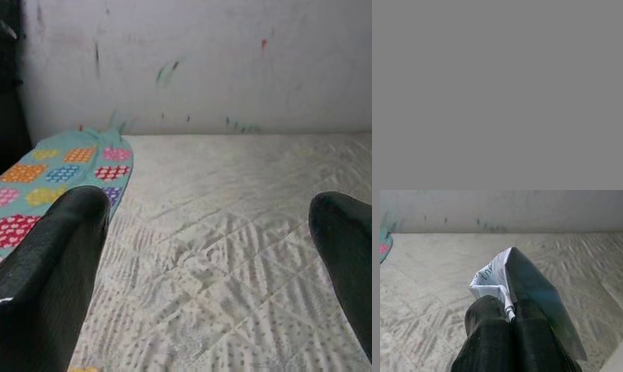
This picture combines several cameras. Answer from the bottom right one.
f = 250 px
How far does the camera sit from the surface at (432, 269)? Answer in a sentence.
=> Looking through the camera, the surface at (432, 269) is about 1.003 metres away.
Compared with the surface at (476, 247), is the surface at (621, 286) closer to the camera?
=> Yes
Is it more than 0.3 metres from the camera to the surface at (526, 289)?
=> No
